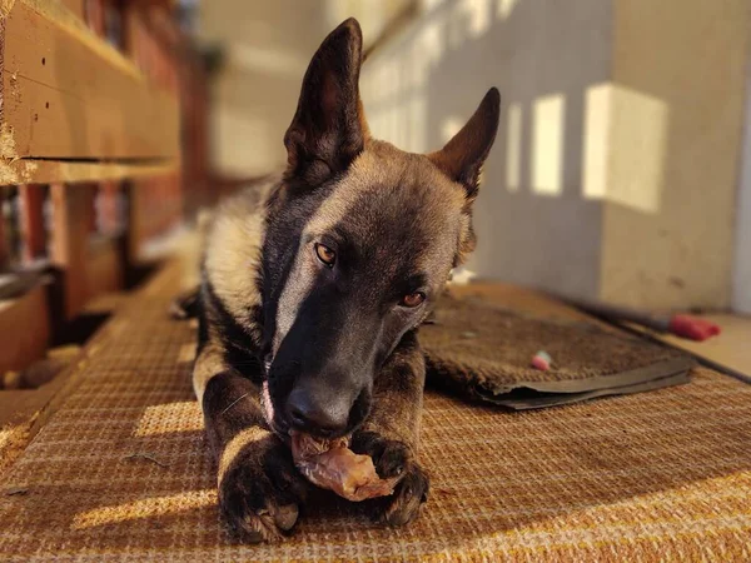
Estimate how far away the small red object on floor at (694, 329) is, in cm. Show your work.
Edge pixels: (668, 322), (718, 334)
Actual size ~ 6.4 cm
Apparent size = sqrt((718 - 668)**2 + (334 - 322)**2) = 51 px
Focal length ~ 600 px
Distance from the camera = focal length * actual size / apparent size = 600 * 6.4 / 51 = 75.3 cm
